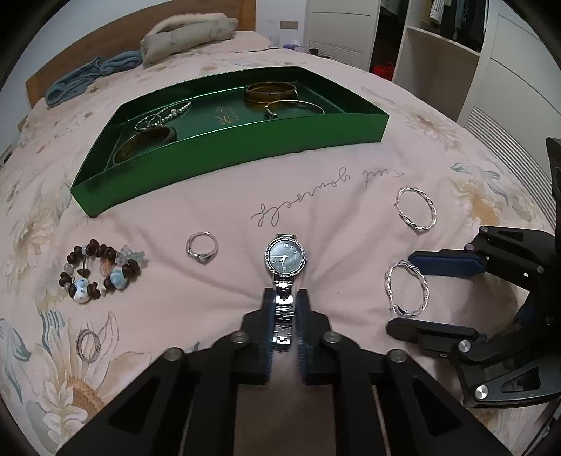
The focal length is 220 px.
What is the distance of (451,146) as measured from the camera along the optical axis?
0.709 ft

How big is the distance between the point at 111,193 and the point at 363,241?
0.186m

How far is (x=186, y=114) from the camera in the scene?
0.224m

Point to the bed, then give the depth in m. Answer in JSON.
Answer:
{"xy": [351, 218], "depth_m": 0.134}

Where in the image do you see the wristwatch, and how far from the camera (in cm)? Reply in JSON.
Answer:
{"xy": [285, 261], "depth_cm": 11.3}

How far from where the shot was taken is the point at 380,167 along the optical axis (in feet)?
0.548

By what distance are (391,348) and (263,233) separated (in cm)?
9.7

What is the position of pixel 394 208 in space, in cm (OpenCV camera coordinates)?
(8.0, -2.3, 14.2)

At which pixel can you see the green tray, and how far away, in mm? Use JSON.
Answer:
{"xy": [245, 147], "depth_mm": 152}

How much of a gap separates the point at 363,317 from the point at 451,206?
0.136m

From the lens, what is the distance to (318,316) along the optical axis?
9.0 centimetres

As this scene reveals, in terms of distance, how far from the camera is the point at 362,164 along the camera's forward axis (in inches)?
6.57

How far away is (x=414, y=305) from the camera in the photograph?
0.105 m

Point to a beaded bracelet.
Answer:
[102,270]

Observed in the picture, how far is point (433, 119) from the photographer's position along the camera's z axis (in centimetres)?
26.8

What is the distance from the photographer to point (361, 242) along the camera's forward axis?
0.125 meters

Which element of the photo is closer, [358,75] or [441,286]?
[441,286]

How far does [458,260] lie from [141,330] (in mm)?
192

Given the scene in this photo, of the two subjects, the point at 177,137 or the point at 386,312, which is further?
the point at 177,137

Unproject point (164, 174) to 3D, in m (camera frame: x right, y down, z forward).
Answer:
(-0.091, -0.048, 0.139)

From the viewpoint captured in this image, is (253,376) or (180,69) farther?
(180,69)
